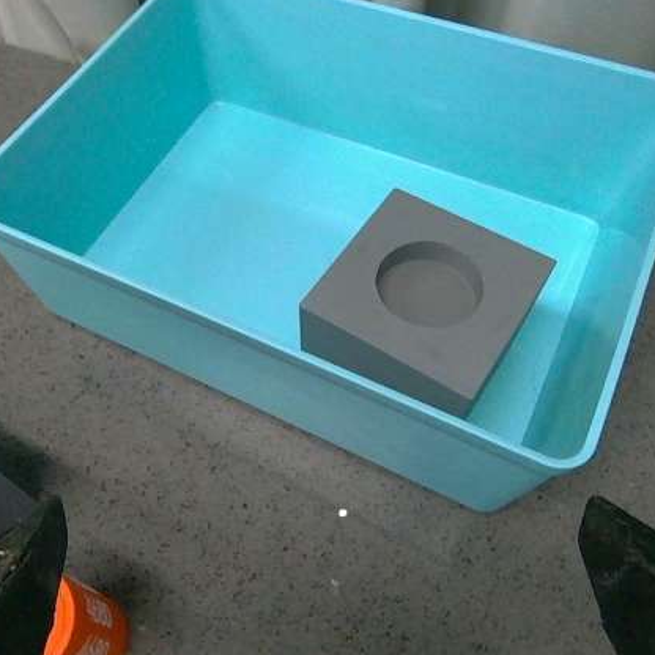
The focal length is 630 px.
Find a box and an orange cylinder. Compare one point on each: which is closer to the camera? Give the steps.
Box: at (183, 191), depth ≈ 44.4 cm
Orange cylinder: at (88, 640), depth ≈ 25.1 cm
Compare the depths: 25.1 < 44.4
Answer: orange cylinder
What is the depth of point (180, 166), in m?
0.457
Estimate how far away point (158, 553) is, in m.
0.325
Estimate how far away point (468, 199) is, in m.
0.423
